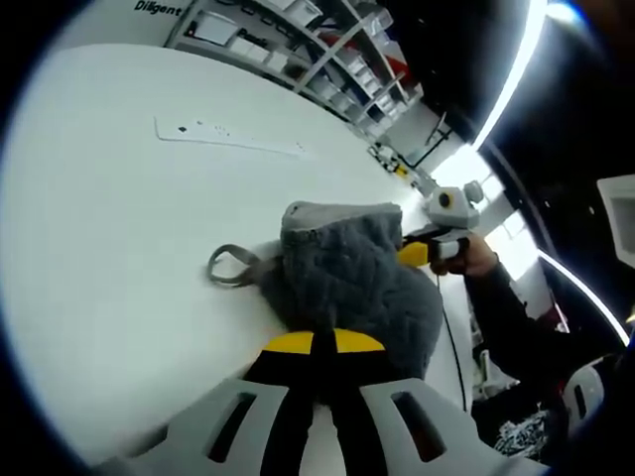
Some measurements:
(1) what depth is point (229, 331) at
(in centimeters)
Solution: 10.5
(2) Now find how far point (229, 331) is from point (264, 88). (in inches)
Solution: 28.0
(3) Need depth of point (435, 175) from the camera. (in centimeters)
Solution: 501.3
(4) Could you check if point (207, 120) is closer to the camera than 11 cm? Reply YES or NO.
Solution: NO
